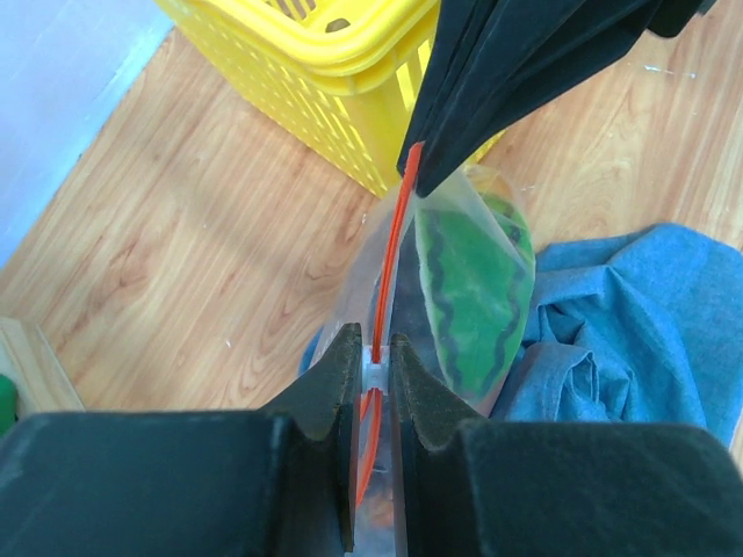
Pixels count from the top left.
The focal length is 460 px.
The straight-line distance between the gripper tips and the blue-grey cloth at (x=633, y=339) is 226 mm.
